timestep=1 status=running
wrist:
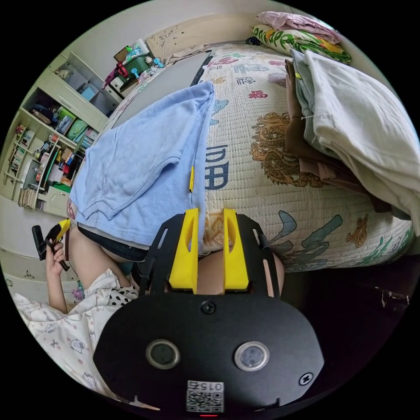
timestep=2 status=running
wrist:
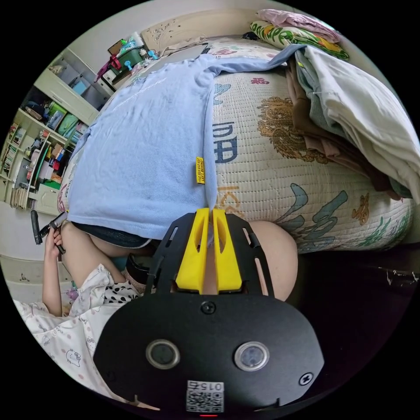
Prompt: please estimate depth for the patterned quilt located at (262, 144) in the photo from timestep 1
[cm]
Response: It's roughly 17.2 centimeters from the lens.

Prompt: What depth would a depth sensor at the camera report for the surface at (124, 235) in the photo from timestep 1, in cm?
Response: 19.6 centimeters from the camera.

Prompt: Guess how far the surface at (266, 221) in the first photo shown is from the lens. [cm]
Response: I'd estimate 15.9 centimeters.

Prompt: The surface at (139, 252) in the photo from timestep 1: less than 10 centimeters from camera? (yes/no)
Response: No

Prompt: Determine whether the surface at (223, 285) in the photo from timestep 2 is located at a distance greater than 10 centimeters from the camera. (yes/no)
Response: No

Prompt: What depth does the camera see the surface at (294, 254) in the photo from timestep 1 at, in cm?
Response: I'd estimate 16.4 centimeters.

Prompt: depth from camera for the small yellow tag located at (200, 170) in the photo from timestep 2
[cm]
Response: Around 16.4 centimeters.

